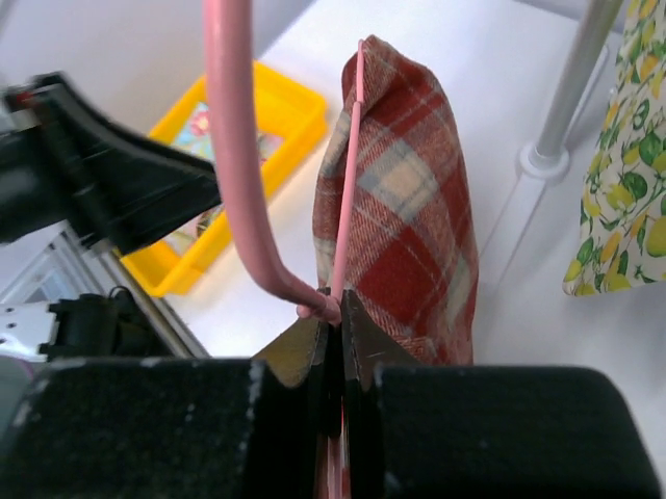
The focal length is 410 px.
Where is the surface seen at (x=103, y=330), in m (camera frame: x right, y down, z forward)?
(-0.290, 0.094, 0.482)

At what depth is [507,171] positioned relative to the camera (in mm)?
529

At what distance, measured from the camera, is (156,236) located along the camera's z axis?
0.879 feet

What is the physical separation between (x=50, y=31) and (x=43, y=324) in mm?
399

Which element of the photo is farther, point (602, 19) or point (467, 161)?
point (467, 161)

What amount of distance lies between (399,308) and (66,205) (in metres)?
0.209

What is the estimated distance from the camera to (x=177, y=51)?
0.673 metres

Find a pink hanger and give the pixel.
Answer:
(234,176)

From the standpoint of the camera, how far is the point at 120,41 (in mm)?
603

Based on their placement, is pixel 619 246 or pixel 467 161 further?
pixel 467 161

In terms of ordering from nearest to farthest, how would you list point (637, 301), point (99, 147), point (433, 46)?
point (99, 147)
point (637, 301)
point (433, 46)

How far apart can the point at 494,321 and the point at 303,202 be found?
1.030 feet

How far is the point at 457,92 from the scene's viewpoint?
59.4 cm

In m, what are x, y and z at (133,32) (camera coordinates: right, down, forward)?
(-0.321, -0.342, 0.610)

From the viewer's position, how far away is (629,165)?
0.897ft

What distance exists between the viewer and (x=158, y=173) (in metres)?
0.250

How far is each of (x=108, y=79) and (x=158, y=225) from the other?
505mm

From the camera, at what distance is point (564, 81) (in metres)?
0.371
